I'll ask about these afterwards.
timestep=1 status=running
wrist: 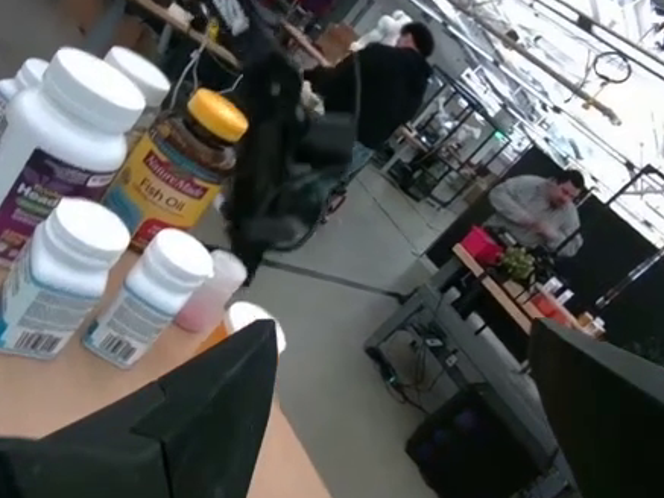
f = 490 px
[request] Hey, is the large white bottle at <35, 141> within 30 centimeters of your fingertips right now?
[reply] Yes.
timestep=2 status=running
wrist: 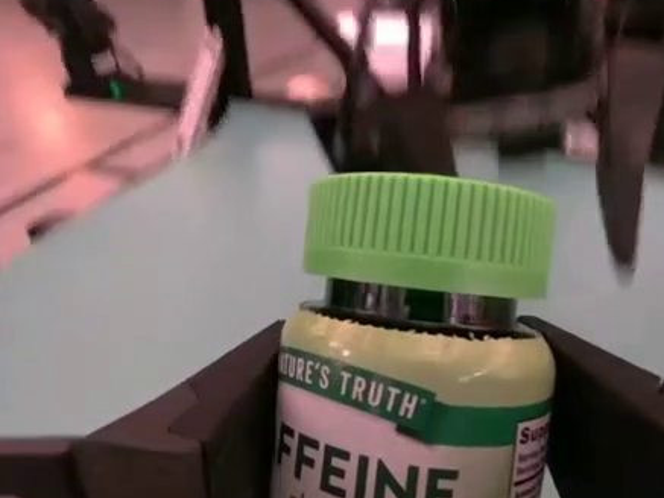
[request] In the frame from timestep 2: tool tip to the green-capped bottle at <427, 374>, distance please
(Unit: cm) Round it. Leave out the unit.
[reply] 4
